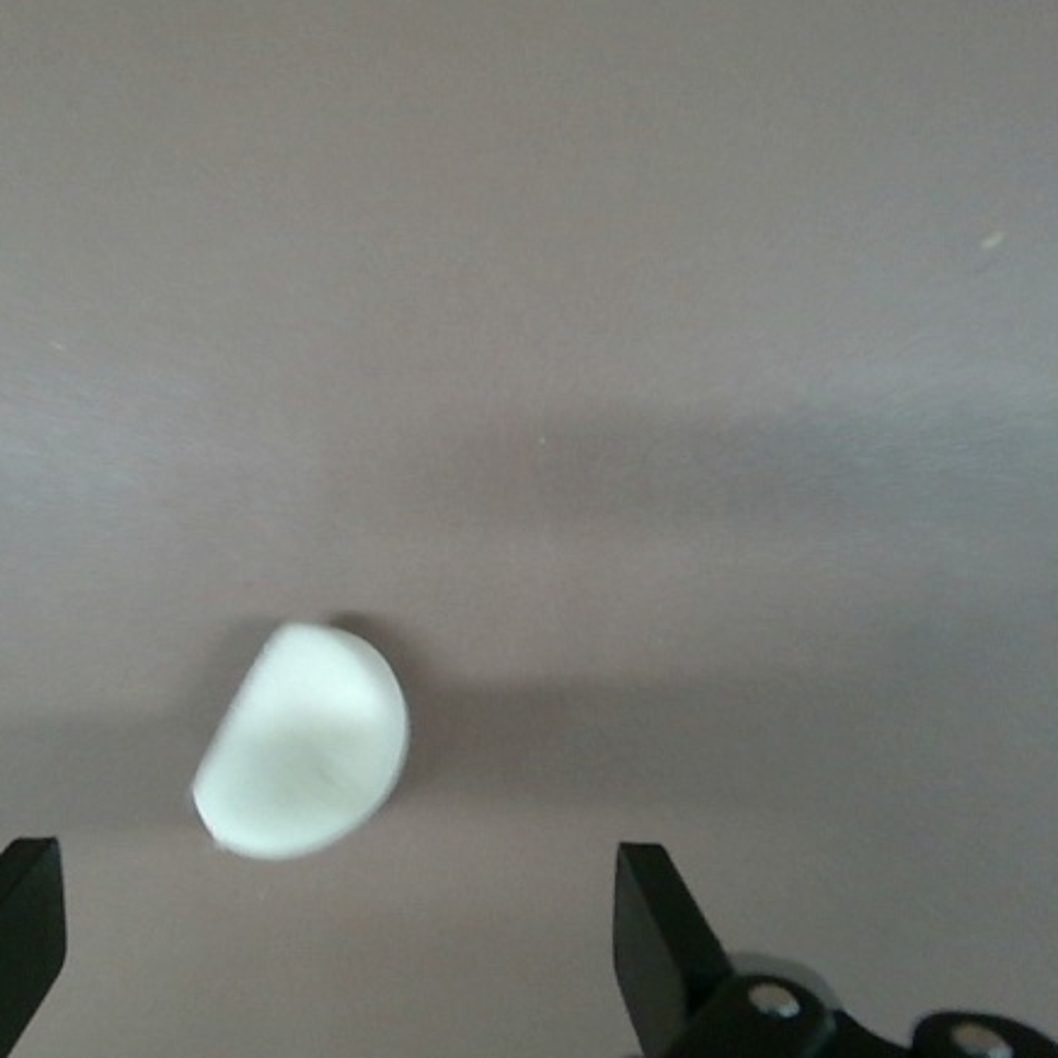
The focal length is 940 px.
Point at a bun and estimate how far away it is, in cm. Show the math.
Location: (303, 739)
Opposite edges: (256, 857), (364, 641)
Size in the image = √((364 − 256)² + (857 − 641)²) = 241 px
Physical size ≈ 6.5 cm
Depth = focal length × physical size ÷ size in the image = 940 × 6.5 ÷ 241 = 25.4 cm
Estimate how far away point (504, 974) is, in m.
0.28
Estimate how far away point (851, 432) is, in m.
0.26
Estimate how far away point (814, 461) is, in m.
0.26
